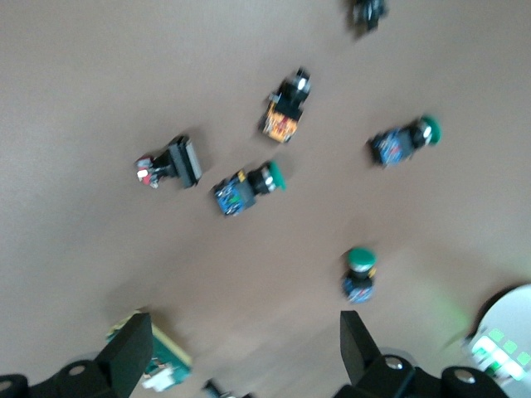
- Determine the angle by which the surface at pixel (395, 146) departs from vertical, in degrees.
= 82
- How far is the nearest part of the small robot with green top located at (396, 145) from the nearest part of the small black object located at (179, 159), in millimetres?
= 203
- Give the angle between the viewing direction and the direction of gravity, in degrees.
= 26
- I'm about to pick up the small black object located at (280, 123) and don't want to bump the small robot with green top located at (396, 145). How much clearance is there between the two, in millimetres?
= 102
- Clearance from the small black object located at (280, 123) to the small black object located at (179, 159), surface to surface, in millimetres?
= 74
